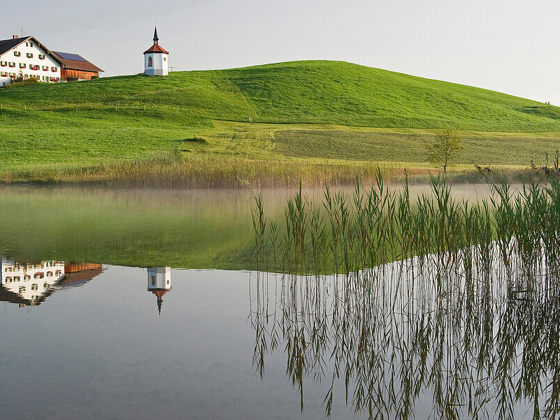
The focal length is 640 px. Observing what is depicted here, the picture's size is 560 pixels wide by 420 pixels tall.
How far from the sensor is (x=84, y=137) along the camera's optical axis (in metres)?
50.5

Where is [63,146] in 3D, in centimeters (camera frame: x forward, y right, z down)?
(4726, -1627, -478)

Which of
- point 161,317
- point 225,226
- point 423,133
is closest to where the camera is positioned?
point 161,317

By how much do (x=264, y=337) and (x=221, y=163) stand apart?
82.7ft

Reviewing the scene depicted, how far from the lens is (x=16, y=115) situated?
61.0 m

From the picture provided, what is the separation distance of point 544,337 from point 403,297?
2460mm

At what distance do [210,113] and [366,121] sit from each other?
16.4m

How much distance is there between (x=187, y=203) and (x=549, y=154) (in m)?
35.2

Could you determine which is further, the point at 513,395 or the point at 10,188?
the point at 10,188

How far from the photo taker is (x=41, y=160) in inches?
1686

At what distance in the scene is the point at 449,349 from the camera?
7270 millimetres

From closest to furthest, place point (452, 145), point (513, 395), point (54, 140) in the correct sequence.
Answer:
point (513, 395), point (452, 145), point (54, 140)

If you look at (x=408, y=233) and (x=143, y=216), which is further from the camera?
(x=143, y=216)

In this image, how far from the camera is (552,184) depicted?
360 inches

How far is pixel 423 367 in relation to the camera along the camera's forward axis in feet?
21.9

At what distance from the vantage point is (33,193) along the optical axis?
30.5m

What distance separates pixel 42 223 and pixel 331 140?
36.7m

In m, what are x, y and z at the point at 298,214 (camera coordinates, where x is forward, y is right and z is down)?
(9.84, 0.29, 0.07)

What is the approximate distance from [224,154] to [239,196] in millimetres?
17281

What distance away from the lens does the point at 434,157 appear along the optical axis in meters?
42.0

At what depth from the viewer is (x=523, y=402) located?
19.5 ft

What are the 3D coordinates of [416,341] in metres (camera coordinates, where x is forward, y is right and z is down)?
(7.46, 1.59, 1.53)

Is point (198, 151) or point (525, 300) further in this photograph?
point (198, 151)
